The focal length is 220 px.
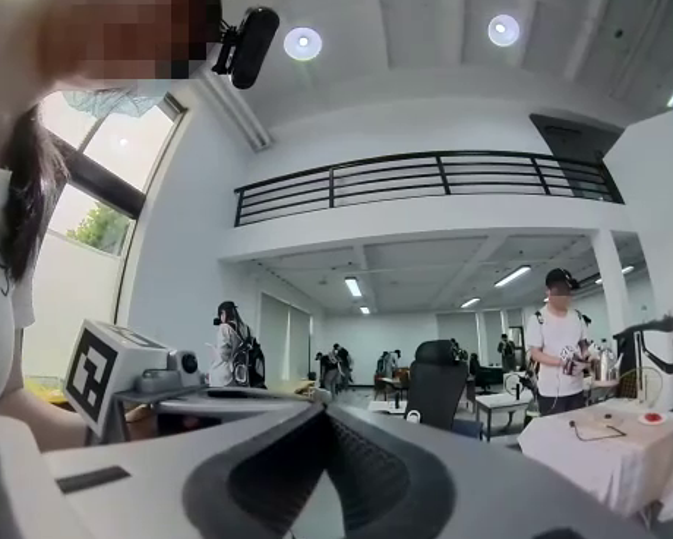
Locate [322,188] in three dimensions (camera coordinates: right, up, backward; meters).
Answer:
(-0.192, 1.145, -3.060)

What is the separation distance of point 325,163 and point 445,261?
98.10 inches

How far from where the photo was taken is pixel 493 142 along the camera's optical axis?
273.6 centimetres

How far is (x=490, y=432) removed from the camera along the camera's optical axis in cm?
153.8

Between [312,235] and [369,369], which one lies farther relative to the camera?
[369,369]

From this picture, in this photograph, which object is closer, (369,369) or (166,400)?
(166,400)

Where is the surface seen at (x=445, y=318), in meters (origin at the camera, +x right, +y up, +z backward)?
(2.587, -1.111, -4.827)

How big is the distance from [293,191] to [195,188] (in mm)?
1344

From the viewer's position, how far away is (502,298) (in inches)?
189.21

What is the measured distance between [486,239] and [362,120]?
2652 millimetres

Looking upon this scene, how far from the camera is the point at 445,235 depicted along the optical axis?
7.965 feet

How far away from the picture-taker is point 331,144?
333.8cm

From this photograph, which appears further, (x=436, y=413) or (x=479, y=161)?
(x=479, y=161)

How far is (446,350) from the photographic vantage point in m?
1.310

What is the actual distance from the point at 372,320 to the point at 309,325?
1.662 meters

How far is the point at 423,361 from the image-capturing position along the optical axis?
1.466 m

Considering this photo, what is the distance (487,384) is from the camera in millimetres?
3507
